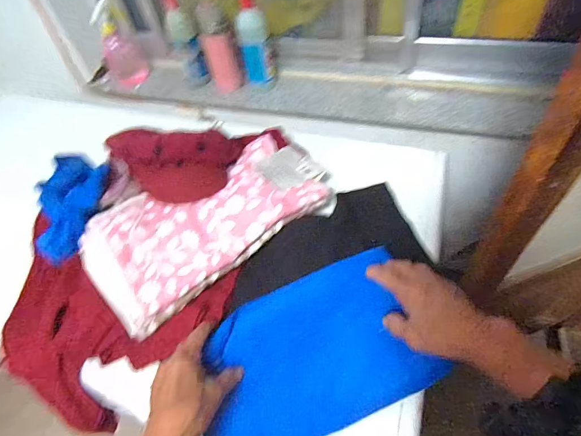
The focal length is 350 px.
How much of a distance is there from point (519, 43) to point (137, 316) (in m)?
0.785

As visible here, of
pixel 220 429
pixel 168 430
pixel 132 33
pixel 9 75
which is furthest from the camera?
pixel 9 75

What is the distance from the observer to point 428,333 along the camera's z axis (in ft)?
1.091

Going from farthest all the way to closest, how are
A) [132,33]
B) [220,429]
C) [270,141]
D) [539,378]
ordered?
[132,33], [270,141], [220,429], [539,378]

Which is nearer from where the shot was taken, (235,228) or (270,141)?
(235,228)

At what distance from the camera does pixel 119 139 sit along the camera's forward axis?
0.519m

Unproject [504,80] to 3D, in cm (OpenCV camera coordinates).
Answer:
(43.3, -27.8, 67.6)

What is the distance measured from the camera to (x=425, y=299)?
0.338 m

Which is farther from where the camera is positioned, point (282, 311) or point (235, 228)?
point (235, 228)

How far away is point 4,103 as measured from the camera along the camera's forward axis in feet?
3.061

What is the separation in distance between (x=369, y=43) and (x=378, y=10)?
0.066 metres

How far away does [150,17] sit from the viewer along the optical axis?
34.25 inches

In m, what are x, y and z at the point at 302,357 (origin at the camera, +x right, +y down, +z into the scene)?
(0.015, 0.165, 0.414)

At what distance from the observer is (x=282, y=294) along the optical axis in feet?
1.420

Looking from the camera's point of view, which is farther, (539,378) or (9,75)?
(9,75)

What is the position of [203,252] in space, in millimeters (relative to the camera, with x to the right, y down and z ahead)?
(-113, 45, 461)

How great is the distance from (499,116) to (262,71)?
0.511 meters

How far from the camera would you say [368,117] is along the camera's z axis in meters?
0.737

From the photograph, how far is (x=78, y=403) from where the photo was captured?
464mm

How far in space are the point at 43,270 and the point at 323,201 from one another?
0.409 meters

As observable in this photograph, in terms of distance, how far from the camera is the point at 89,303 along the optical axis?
456 millimetres

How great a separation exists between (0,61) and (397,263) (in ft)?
5.000

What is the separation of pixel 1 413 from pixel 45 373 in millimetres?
1072
